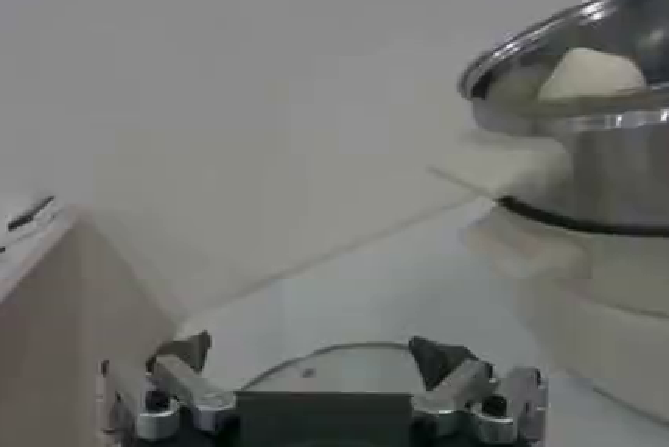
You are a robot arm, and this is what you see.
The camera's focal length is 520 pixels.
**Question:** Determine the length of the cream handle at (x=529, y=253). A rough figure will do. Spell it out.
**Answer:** Eight centimetres.

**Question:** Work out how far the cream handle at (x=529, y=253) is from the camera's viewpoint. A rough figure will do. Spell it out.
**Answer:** Thirty centimetres.

